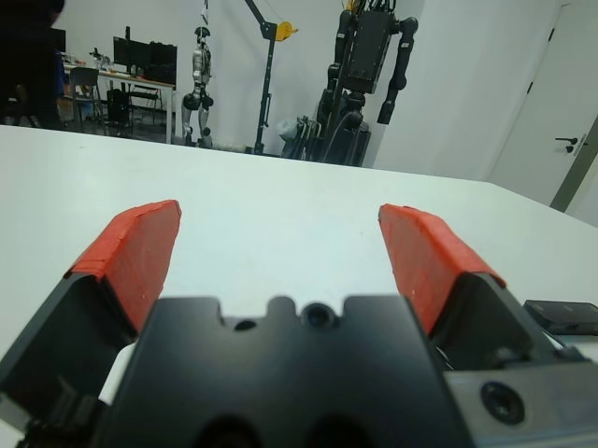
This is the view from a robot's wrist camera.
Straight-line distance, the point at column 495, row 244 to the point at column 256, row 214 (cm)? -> 34.5 cm
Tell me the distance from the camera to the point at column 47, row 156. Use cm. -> 41.3 cm
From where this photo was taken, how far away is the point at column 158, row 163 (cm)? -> 47.2 cm
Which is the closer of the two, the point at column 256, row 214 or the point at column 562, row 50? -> the point at column 256, row 214
